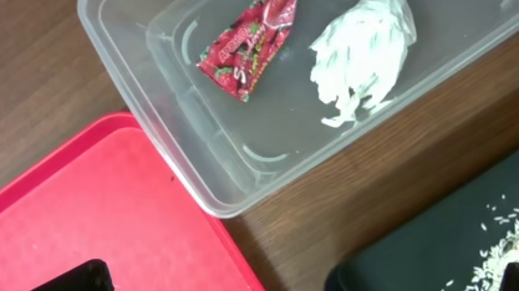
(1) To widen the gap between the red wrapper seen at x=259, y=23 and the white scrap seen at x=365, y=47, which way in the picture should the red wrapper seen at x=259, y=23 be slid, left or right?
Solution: left
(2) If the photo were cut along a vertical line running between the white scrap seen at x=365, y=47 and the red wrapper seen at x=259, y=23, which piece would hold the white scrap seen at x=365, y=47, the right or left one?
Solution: right
